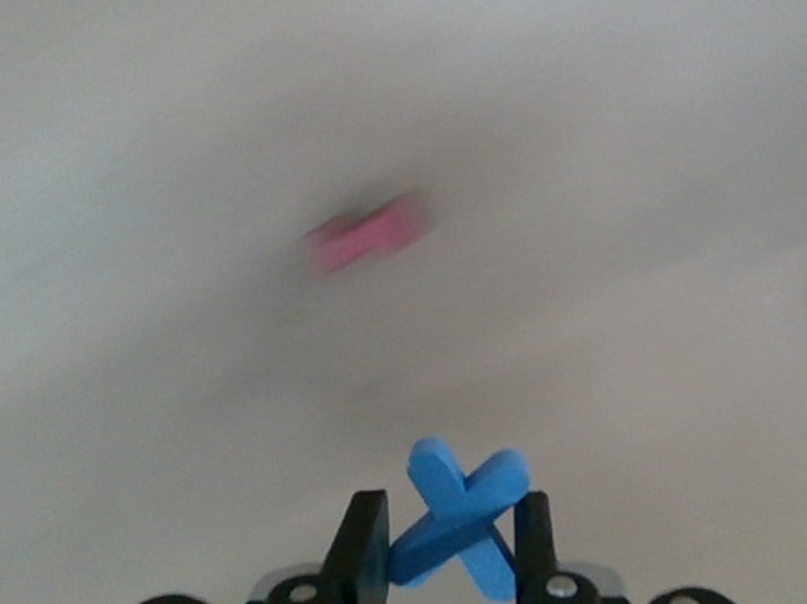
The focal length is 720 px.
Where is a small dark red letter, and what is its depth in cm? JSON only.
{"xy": [367, 235], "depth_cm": 25.0}
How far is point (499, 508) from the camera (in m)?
0.151
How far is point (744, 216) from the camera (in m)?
0.255
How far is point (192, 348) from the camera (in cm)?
26.3
